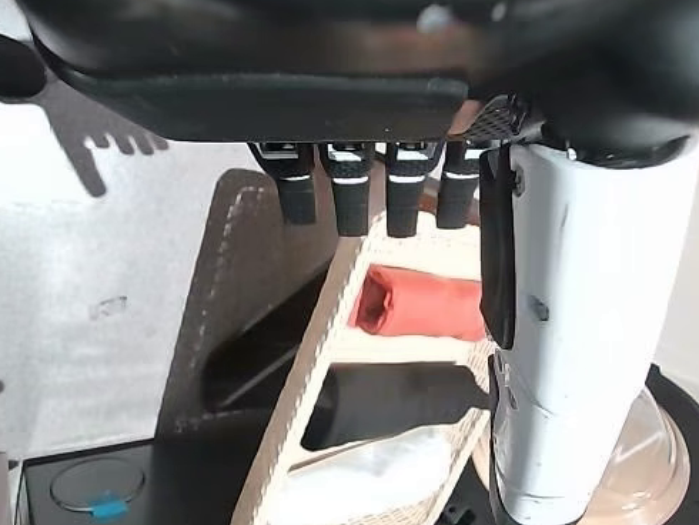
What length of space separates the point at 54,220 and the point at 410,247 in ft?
1.426

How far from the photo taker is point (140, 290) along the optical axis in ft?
2.186

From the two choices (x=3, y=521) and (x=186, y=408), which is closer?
(x=3, y=521)

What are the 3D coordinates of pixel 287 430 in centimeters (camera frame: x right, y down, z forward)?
(-5.5, 15.0, 41.9)

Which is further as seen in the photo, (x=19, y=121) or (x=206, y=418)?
(x=206, y=418)

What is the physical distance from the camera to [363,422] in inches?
18.40

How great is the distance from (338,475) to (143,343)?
35.1cm

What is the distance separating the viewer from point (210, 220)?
697 millimetres

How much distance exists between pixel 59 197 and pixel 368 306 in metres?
0.411

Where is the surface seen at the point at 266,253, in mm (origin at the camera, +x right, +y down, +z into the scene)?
(-134, -15, 766)

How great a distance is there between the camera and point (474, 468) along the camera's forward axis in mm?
693

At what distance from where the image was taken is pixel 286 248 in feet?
2.579

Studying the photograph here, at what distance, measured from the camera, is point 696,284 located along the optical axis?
1.580m

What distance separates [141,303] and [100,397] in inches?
5.66

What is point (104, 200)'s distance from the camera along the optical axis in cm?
61.4

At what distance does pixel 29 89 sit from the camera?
53.8 cm

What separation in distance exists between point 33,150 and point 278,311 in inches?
15.88

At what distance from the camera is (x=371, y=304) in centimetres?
44.2

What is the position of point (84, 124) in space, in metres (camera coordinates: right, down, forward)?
(-0.316, -0.165, 0.583)

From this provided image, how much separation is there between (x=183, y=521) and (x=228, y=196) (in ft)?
1.420
